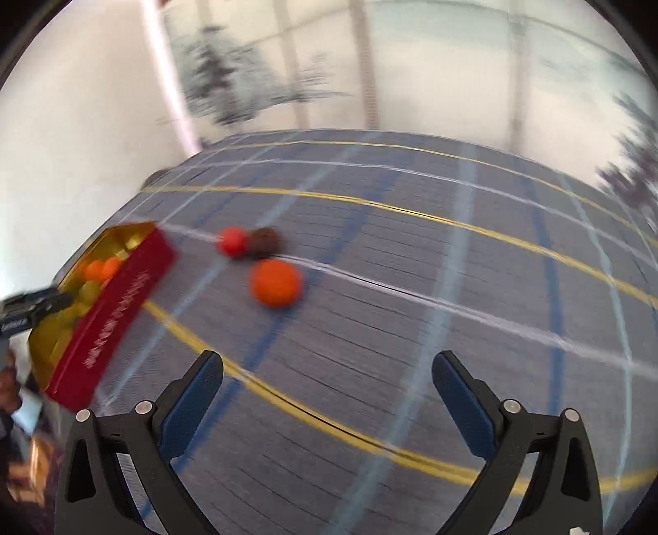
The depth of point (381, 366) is 15.1 cm.
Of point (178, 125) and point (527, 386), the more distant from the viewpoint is point (178, 125).
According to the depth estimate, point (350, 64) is 65.1 cm from the camera.
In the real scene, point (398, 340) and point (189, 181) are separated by 52.6 cm, point to point.
